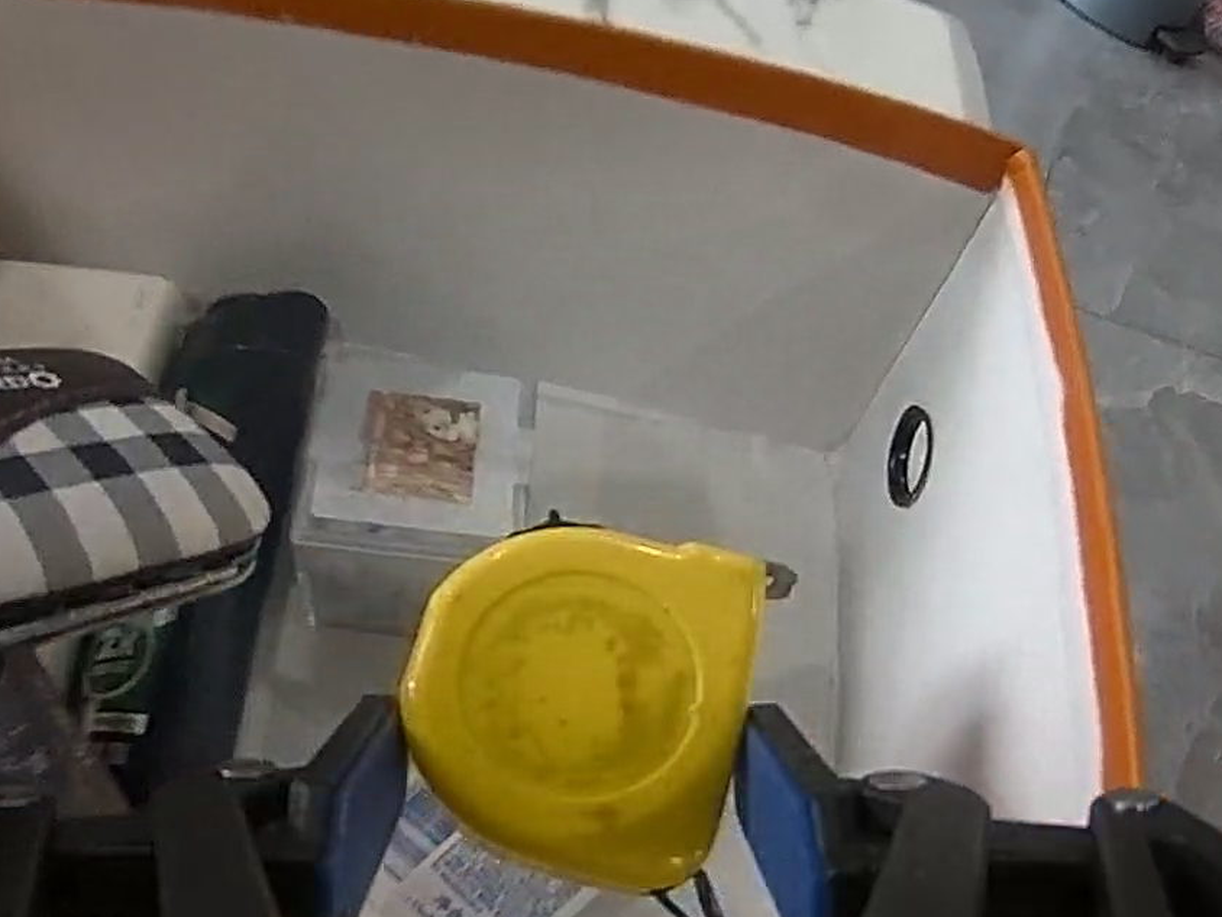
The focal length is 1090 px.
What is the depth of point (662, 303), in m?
0.255
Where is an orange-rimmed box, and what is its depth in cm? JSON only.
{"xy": [362, 7], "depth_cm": 19.5}
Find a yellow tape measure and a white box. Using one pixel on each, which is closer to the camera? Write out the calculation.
Yellow tape measure: pixel (587, 707), depth ≈ 14.0 cm
White box: pixel (58, 316), depth ≈ 24.3 cm
Comparison: 14.0 < 24.3
Answer: yellow tape measure
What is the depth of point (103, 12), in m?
0.197
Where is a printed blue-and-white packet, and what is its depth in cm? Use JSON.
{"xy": [471, 895], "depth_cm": 20.6}
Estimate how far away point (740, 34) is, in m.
0.407
